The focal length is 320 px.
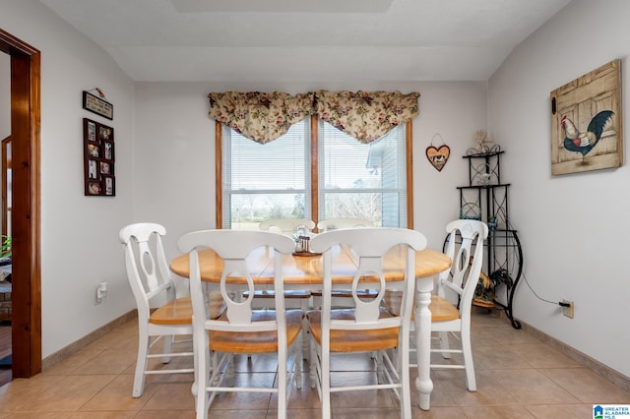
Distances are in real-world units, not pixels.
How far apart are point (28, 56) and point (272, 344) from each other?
2292 mm

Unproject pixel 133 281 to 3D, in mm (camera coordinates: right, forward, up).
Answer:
(-948, 1650, -378)

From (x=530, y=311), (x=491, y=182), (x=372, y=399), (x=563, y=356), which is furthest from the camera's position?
(x=491, y=182)

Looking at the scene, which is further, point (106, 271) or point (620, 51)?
point (106, 271)

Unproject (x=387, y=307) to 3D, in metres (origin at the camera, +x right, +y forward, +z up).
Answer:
(0.41, 1.81, -0.56)

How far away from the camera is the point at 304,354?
7.01ft

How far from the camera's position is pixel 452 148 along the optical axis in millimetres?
3141

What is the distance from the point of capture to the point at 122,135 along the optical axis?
2934mm

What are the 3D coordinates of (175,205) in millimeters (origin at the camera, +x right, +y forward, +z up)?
(-1374, 3117, 44)

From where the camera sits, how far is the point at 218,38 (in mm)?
2572

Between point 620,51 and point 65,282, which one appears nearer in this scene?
point 620,51

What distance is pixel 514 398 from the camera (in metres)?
1.68

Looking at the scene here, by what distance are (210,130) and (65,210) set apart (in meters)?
1.40

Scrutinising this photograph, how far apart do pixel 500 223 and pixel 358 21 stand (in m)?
2.16

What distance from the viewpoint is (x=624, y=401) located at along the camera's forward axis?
1653mm

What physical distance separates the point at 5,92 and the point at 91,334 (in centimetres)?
275

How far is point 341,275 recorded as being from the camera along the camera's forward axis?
1.39m

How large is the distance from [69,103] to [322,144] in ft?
6.70

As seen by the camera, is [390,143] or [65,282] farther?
[390,143]

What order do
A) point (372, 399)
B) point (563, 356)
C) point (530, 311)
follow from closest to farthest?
1. point (372, 399)
2. point (563, 356)
3. point (530, 311)

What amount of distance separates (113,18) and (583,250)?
11.9 feet

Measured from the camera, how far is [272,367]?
2035mm

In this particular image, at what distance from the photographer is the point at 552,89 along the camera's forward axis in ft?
7.57
